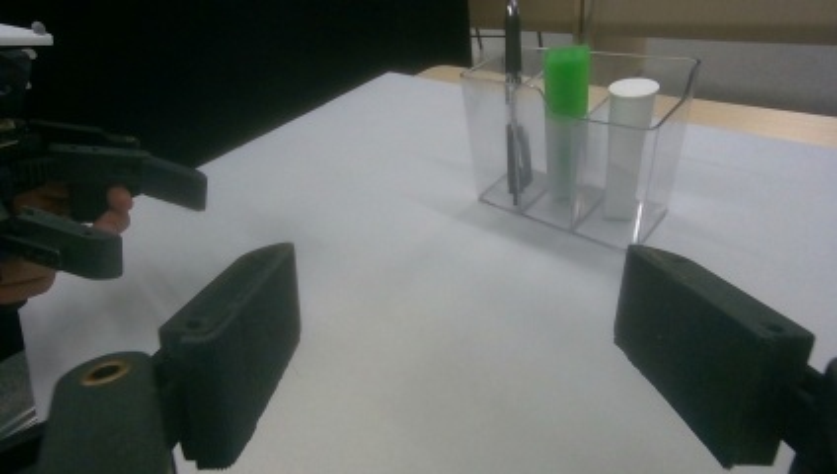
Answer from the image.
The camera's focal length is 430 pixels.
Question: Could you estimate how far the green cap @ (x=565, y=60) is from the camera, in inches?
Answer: Measured from the camera, the green cap @ (x=565, y=60) is 9.0 in away.

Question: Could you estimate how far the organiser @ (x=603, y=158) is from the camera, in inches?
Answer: Measured from the camera, the organiser @ (x=603, y=158) is 9.7 in away.

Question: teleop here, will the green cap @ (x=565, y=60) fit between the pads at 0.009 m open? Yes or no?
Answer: no

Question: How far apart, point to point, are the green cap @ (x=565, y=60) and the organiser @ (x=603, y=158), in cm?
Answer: From the green cap @ (x=565, y=60) to the organiser @ (x=603, y=158) it is 5.9 cm.

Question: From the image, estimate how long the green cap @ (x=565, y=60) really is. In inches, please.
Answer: Based on the photo, the length of the green cap @ (x=565, y=60) is estimated at 1.4 in.

